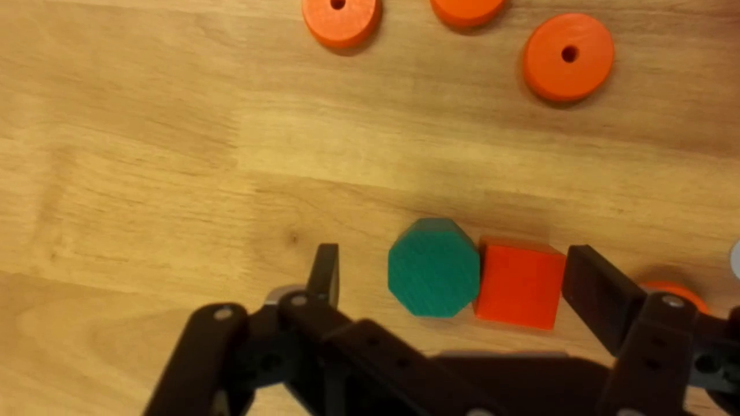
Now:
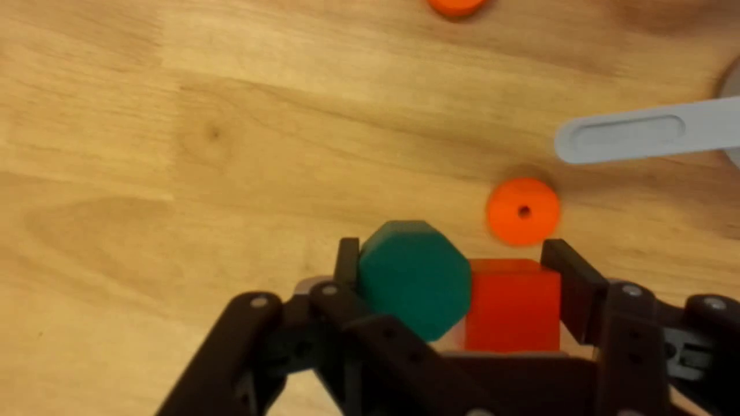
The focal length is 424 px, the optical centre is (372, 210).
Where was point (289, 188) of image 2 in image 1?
[376, 295]
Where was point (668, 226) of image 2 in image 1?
out of view
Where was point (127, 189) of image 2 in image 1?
[197, 300]
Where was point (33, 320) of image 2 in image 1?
out of view
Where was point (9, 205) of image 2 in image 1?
[71, 319]
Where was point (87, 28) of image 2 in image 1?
[159, 133]
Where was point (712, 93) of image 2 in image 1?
out of view
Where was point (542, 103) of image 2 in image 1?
[672, 193]
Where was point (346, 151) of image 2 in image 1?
hidden
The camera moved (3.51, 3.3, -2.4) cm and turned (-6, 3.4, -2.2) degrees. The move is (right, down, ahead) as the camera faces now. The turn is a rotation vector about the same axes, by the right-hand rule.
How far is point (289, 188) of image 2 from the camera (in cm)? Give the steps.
In image 1: (376, 295)
Lens distortion: small
Corrected for the turn = (376, 295) rotated by (6, -3.4, 2.2) degrees = (349, 249)
Shift in y = 249 - 188 = 61 px
Pixels from centre = 249 - 210 = 39 px
Depth = (focal length × move down - pixels from centre × move ahead) / shift = (424 × 3.3 - 39 × (-2.4)) / 61 = (1399.2 - (-93.6)) / 61 = 1492.8 / 61 = 24.5 cm
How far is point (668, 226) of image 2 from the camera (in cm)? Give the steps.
In image 1: out of view, so can't triangulate
Estimated depth ≈ 22.6 cm
